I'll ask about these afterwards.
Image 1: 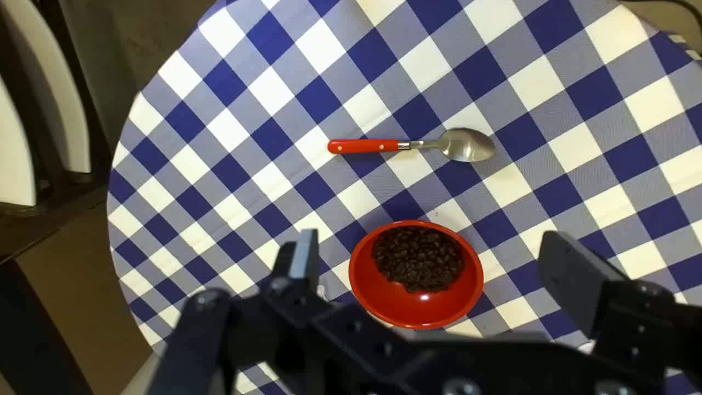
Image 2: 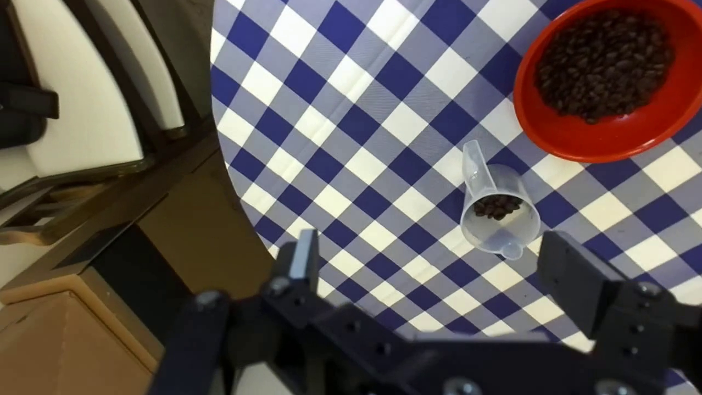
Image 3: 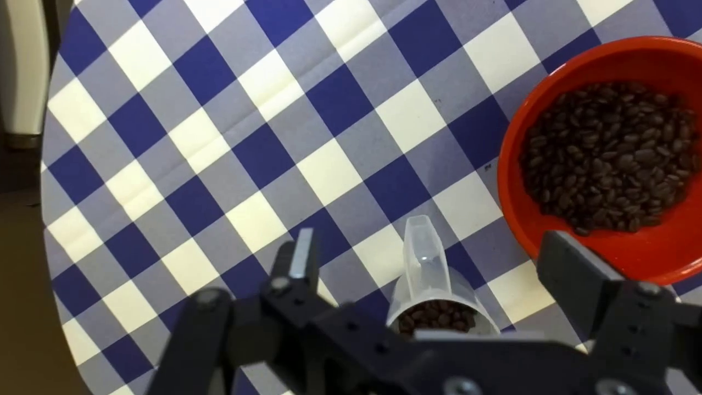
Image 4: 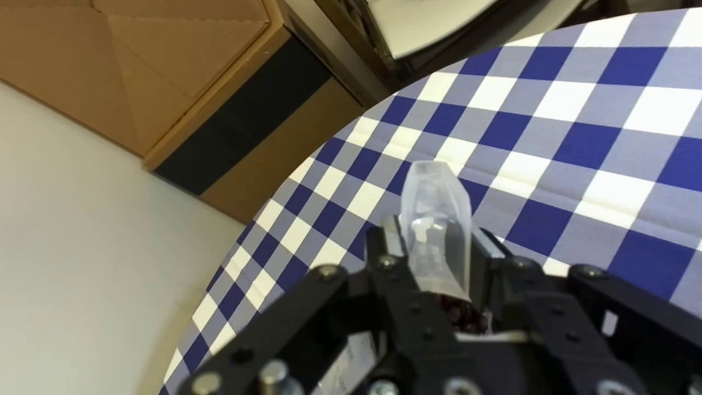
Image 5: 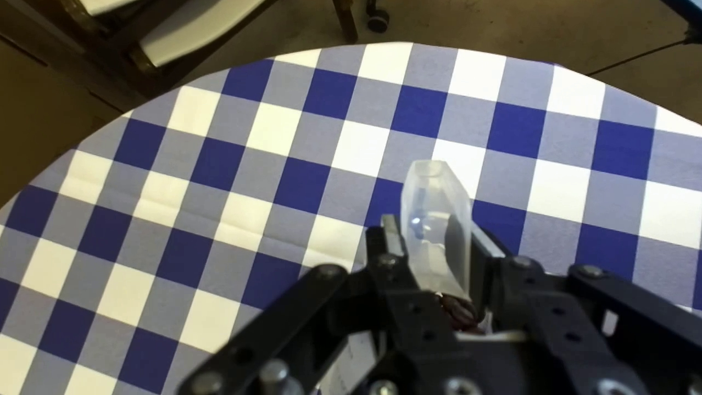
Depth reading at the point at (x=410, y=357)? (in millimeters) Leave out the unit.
80
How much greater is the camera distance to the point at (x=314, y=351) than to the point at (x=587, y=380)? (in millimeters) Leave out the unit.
33
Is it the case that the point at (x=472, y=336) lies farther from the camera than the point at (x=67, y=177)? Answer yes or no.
No
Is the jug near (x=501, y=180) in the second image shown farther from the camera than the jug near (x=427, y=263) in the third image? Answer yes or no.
Yes
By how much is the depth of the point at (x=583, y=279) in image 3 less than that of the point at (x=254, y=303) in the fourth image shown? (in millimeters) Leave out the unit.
428
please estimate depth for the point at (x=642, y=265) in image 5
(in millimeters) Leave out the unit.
300
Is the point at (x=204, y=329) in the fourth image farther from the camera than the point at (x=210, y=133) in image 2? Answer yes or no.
No
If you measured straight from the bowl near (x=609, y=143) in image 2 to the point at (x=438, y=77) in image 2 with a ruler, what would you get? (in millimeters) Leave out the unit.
190
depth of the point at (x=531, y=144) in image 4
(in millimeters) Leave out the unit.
398
